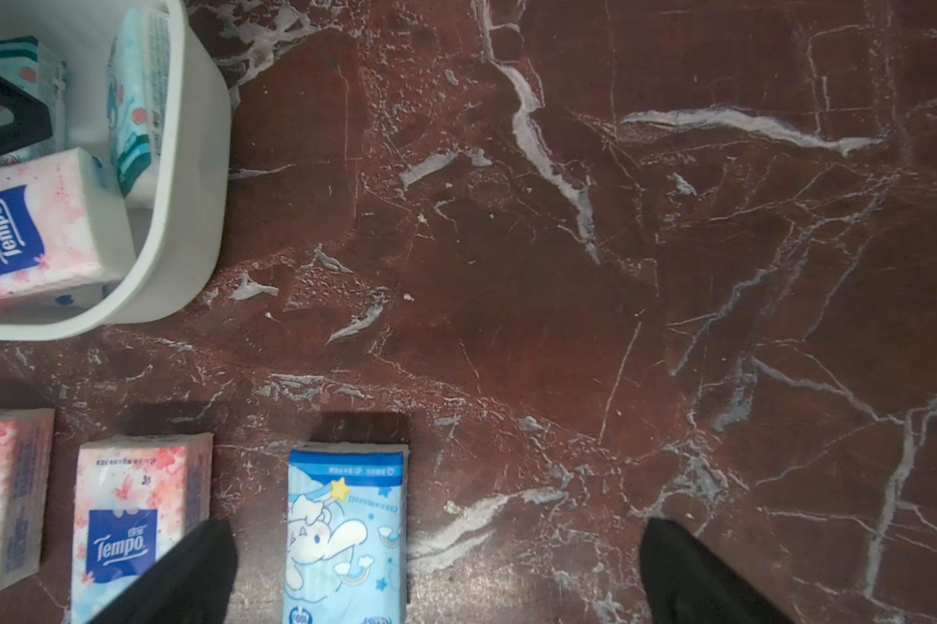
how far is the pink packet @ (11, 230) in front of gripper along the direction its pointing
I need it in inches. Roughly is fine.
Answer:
around 4 inches
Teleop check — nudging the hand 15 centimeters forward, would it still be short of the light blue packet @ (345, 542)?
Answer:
no
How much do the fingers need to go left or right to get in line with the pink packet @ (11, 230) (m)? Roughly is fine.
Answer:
left: 0.18 meters
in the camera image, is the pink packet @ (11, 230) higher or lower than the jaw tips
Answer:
higher
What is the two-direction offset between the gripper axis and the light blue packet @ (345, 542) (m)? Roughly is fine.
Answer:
left: 0.04 meters and down: 0.09 meters
